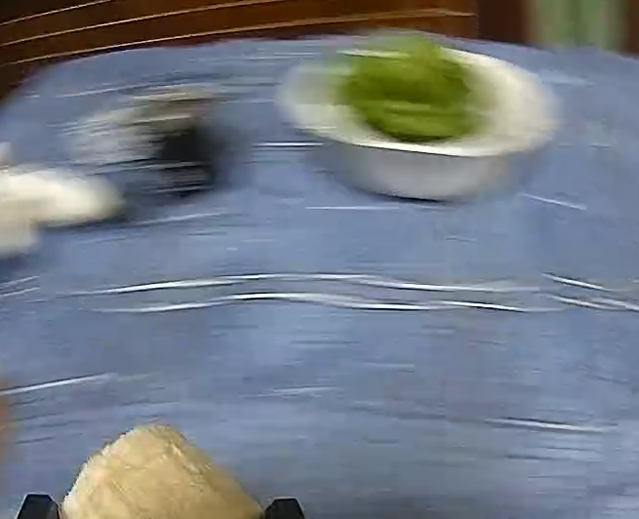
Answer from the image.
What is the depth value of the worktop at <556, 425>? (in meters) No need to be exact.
0.23 m
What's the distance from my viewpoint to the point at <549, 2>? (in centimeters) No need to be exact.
111 cm
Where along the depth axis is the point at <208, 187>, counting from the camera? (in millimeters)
381 mm
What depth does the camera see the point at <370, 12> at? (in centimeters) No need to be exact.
103 cm
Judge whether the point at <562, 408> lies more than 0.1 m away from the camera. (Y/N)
Y
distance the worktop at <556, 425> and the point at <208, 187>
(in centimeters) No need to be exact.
25 cm
